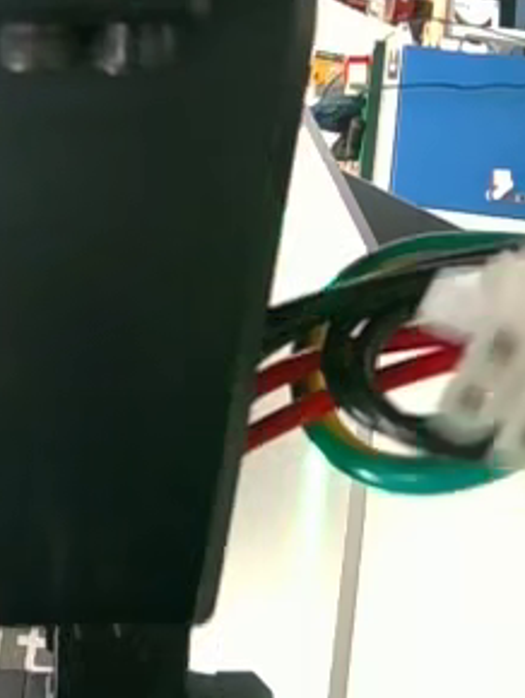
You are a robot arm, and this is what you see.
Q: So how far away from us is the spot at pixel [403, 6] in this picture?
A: Roughly 276.0 centimetres.
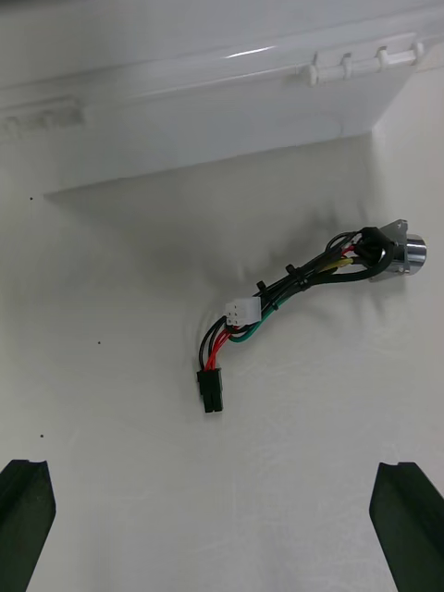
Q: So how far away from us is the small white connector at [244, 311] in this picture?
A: Roughly 20.0 centimetres.
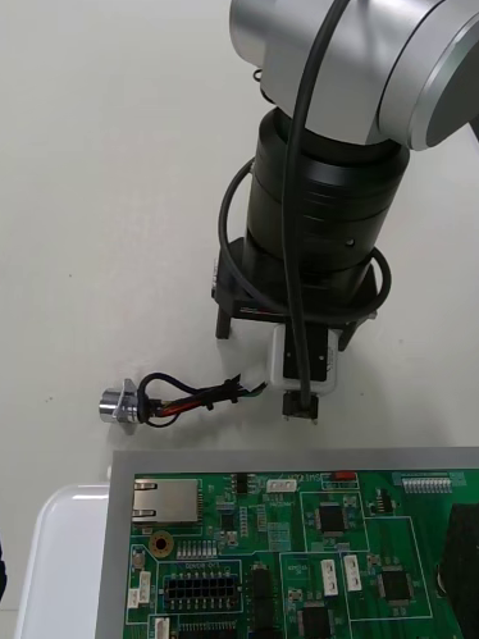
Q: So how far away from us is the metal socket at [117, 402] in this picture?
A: Roughly 37.8 centimetres.
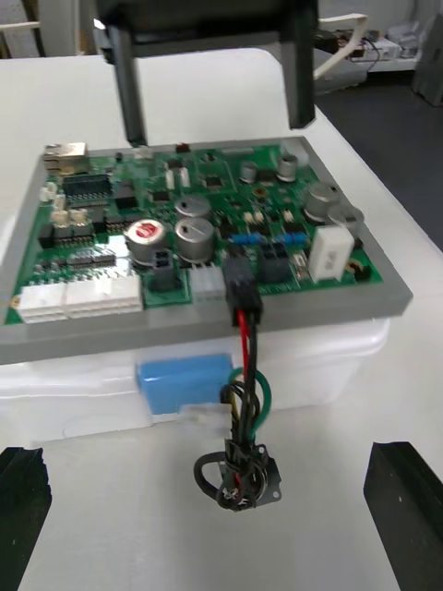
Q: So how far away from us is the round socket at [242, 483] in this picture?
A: Roughly 17.7 centimetres.
